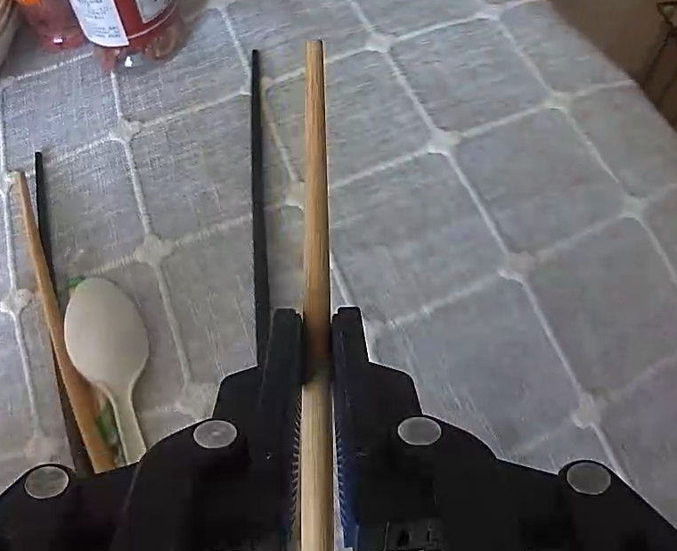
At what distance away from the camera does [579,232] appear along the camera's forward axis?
0.236 meters

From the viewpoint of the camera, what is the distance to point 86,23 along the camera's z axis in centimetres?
24.0

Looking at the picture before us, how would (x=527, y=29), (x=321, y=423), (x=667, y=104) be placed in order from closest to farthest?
1. (x=321, y=423)
2. (x=527, y=29)
3. (x=667, y=104)

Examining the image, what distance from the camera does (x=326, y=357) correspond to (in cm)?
12.8

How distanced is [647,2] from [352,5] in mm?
784

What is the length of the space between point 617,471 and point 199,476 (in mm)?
187

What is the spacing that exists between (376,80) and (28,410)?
0.769 feet

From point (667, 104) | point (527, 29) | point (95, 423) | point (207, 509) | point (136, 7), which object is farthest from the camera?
point (667, 104)

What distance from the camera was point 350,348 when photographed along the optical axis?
11.2cm

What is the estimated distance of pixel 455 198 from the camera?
0.803 feet

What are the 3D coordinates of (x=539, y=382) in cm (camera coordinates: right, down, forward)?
(8.2, 4.6, 21.2)

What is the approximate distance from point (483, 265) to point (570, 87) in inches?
4.73

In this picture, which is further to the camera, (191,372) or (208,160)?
(208,160)

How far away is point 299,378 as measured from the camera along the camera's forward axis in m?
0.104

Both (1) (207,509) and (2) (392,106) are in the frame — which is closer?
(1) (207,509)

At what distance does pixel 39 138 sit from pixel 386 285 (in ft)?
0.657

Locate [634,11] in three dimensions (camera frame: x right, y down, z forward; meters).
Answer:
(0.515, -0.427, 0.754)

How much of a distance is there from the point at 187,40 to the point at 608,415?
0.288 metres

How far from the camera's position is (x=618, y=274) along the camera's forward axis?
227 mm

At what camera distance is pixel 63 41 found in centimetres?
27.8

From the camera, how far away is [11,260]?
0.234m

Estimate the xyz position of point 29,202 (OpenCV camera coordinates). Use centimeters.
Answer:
(-15.3, -3.1, 24.0)
